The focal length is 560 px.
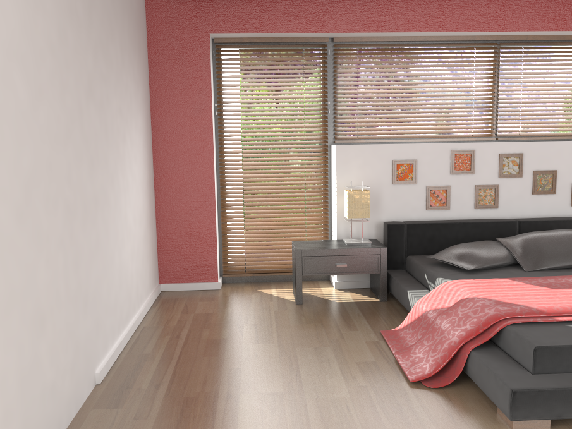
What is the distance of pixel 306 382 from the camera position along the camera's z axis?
2841 millimetres

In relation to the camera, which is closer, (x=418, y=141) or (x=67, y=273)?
(x=67, y=273)

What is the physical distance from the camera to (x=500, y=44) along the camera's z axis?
16.0ft

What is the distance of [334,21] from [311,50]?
315 millimetres

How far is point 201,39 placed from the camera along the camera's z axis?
4516 millimetres

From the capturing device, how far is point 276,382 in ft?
9.34

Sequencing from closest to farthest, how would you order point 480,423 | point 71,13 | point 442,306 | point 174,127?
1. point 480,423
2. point 71,13
3. point 442,306
4. point 174,127

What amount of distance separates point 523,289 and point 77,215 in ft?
8.23

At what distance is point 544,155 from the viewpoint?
4678 mm

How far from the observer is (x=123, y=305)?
3482 millimetres

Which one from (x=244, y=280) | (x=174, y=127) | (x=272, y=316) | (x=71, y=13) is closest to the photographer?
(x=71, y=13)

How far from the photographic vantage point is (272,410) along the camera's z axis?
100 inches

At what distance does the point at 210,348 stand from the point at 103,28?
1.96 metres

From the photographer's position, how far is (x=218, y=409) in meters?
2.56

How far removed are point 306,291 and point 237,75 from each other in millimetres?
1907

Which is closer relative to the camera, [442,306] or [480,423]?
[480,423]

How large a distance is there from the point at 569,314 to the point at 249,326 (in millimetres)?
1936

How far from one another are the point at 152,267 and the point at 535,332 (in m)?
2.89

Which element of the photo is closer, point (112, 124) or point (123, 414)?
point (123, 414)

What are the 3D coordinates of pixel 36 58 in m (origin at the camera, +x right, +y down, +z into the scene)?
(-0.97, -0.61, 2.19)

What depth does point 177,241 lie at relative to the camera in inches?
185

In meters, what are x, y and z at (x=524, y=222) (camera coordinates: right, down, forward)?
(1.93, 0.07, 4.54)

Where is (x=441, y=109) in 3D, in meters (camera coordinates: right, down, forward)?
(1.36, -0.92, 4.92)
